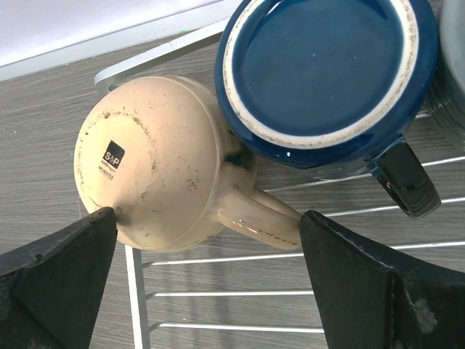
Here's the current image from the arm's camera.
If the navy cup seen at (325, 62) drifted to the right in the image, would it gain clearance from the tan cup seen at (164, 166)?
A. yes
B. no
A. yes

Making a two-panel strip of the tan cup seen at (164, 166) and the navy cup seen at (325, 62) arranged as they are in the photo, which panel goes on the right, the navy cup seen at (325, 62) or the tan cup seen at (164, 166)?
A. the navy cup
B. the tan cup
A. the navy cup

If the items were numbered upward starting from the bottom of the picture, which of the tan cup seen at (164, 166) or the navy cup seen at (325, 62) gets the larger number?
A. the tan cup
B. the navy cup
B. the navy cup

